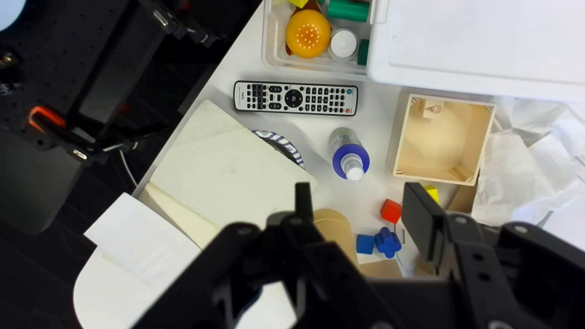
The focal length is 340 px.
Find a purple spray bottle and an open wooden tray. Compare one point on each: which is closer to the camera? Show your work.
Purple spray bottle: pixel (351, 155), depth ≈ 45.6 cm
Open wooden tray: pixel (441, 137), depth ≈ 58.6 cm
Compare the depths: 45.6 < 58.6
Closer: purple spray bottle
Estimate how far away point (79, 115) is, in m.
0.457
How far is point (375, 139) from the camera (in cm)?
59.5
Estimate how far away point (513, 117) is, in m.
0.560
